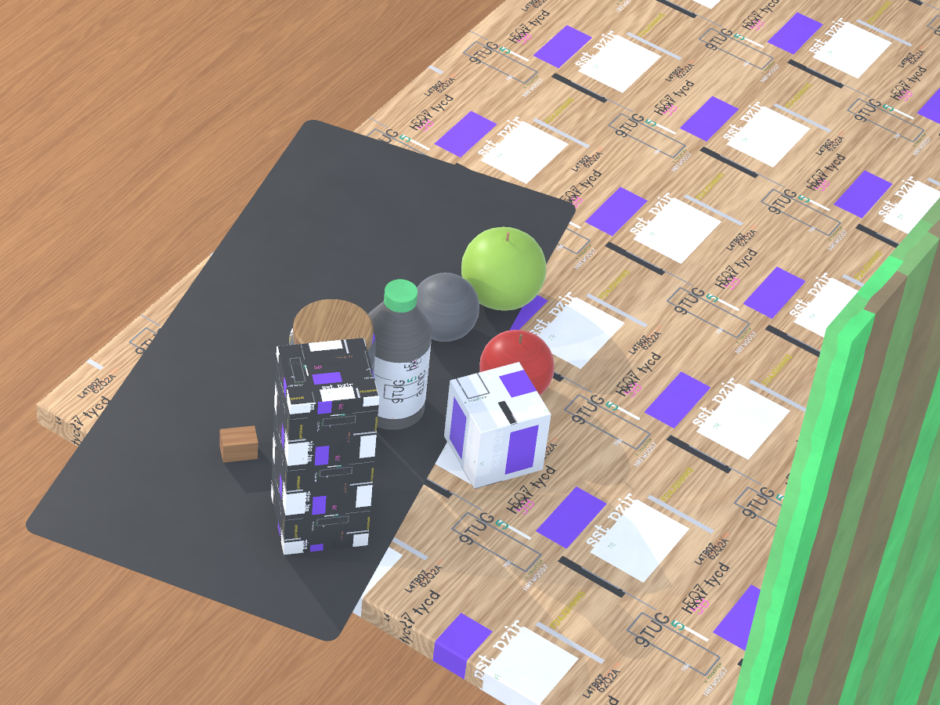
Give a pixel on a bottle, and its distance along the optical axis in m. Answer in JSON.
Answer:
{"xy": [401, 356], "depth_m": 2.385}

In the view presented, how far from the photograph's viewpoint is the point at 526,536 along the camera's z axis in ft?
7.80

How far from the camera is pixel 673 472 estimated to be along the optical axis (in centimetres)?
244.7

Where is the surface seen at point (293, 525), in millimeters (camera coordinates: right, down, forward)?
(-157, 153, 2312)

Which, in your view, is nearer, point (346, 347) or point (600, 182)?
point (346, 347)

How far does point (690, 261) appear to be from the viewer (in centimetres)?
265.1

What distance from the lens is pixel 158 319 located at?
2.53 m

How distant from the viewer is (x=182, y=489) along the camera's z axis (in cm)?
238.5

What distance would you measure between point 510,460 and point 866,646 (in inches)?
14.34

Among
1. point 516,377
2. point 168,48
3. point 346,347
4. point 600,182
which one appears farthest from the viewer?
point 168,48

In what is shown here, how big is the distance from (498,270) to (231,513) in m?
0.37

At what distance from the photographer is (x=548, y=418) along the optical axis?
2.38m

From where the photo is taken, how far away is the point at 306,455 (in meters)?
2.25

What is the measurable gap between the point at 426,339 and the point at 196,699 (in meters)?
0.75

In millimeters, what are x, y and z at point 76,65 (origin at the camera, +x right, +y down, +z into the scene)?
(-560, -409, 3713)

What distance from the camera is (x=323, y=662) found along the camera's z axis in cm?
301.1

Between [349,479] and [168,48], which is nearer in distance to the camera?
[349,479]

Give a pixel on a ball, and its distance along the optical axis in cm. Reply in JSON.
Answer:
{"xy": [448, 305], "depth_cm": 249.5}

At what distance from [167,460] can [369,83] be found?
1421 mm
